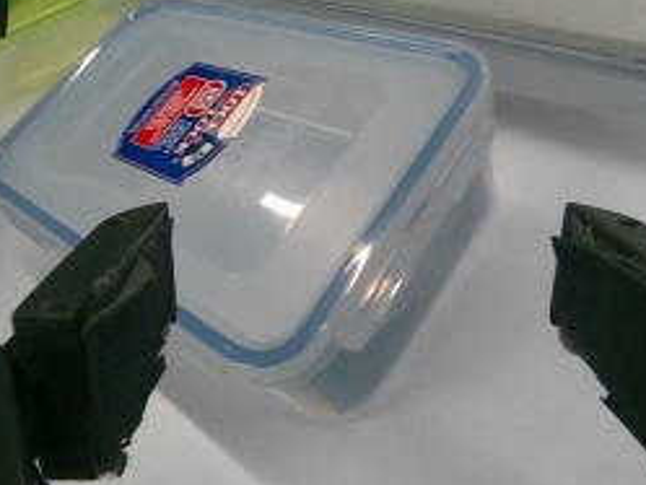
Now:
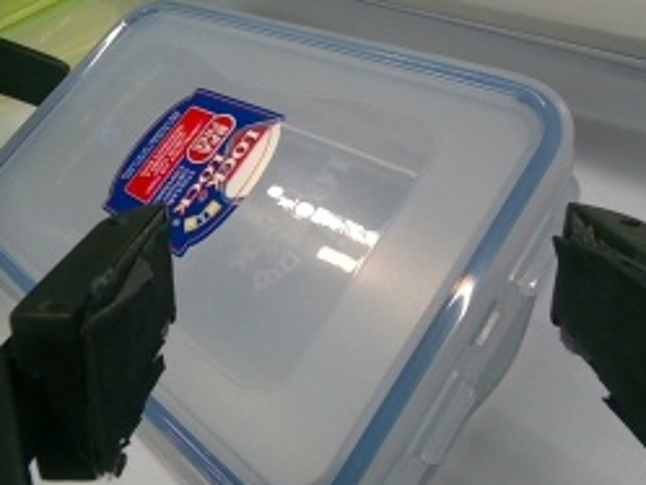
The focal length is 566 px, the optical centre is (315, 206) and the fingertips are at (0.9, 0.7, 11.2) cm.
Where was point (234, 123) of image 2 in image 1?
[225, 85]
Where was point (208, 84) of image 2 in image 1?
[203, 58]
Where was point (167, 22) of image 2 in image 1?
[166, 15]
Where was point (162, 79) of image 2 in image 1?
[162, 57]
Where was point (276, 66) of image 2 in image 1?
[259, 43]
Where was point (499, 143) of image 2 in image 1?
[432, 90]
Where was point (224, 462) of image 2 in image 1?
[211, 325]
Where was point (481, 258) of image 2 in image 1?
[414, 172]
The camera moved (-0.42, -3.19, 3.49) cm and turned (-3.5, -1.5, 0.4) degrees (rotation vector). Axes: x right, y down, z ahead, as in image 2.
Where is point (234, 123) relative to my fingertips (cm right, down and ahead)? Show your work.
In image 1: (225, 85)
Lens distortion: small
With the camera's turn undone = (225, 85) rotated by (3.5, 1.5, -0.4) degrees = (238, 49)
Disparity in y = 49 - 123 = -74 px
Pixels from centre = 49 - 206 = -157 px
Depth = (focal length * move down - pixels from centre * move ahead) / disparity = (566 * (-3.19) - (-157) * 3.49) / (-74) = (-1805.54 - (-547.93)) / (-74) = -1257.61 / (-74) = 17.0 cm
Right of the camera = (x - centre x) * depth / focal length = (234 - 315) * 17.0 / 566 = -2.4 cm
Down from the camera = (y - centre y) * depth / focal length = (123 - 206) * 17.0 / 566 = -2.5 cm
Offset = (right, down, depth) - fingertips = (-2.4, -2.5, 17.0) - (0.9, 0.7, 11.2) = (-3.3, -3.2, 5.8) cm
Between the fingers? no
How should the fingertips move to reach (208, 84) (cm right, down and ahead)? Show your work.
In image 1: (203, 58)
Lens distortion: small
With the camera's turn undone = (203, 58) rotated by (3.5, 1.5, -0.4) degrees = (215, 22)
Disparity in y = 22 - 84 = -62 px
Pixels from centre = 22 - 206 = -184 px
Depth = (focal length * move down - pixels from centre * move ahead) / disparity = (566 * (-3.19) - (-184) * 3.49) / (-62) = (-1805.54 - (-642.16)) / (-62) = -1163.38 / (-62) = 18.8 cm
Right of the camera = (x - centre x) * depth / focal length = (208 - 315) * 18.8 / 566 = -3.6 cm
Down from the camera = (y - centre y) * depth / focal length = (84 - 206) * 18.8 / 566 = -4.1 cm
Offset = (right, down, depth) - fingertips = (-3.6, -4.1, 18.8) - (0.9, 0.7, 11.2) = (-4.5, -4.8, 7.6) cm
Between the fingers? no
